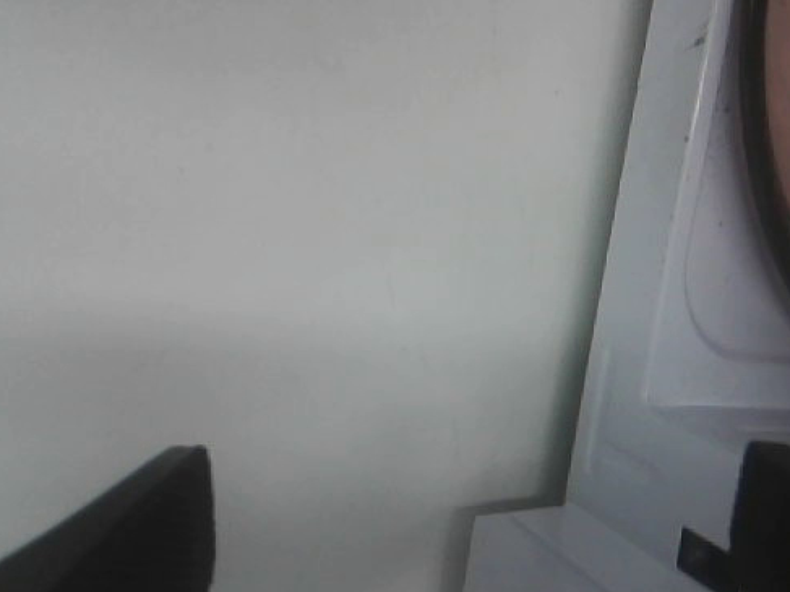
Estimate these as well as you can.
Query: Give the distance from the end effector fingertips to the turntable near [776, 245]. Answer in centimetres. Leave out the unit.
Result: 17.7
